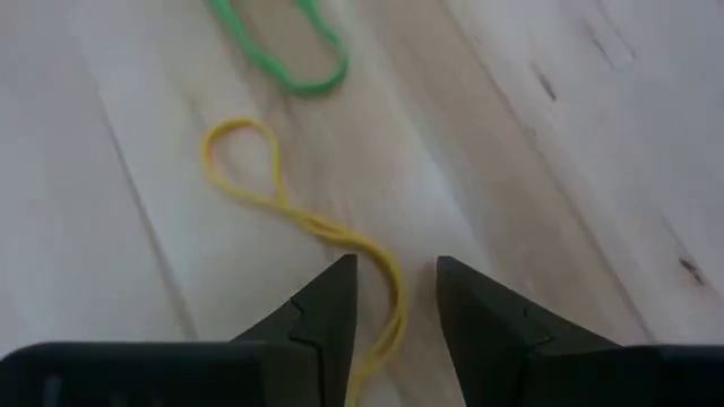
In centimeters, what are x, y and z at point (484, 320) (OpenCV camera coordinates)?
(2.4, 2.3, 7.4)

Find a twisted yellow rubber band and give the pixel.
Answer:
[341,231]

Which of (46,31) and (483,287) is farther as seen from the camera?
(46,31)

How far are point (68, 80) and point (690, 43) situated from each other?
218mm

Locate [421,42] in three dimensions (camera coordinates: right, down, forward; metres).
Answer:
(0.020, -0.057, 0.129)

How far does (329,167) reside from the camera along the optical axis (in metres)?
0.118

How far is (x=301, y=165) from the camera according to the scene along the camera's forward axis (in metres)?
0.118

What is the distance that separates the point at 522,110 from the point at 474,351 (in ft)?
0.278

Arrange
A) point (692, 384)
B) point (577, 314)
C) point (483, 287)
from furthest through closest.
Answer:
point (577, 314)
point (483, 287)
point (692, 384)

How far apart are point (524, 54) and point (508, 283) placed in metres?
0.080

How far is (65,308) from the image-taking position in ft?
0.349

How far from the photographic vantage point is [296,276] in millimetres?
111

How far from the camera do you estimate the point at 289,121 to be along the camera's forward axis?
0.121m

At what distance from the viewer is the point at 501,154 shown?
0.401 ft

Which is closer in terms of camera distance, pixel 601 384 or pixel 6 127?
pixel 601 384

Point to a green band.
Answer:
[284,51]

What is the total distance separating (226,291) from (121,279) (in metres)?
0.031

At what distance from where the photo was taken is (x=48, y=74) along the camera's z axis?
12.0 cm

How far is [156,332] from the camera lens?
106 millimetres
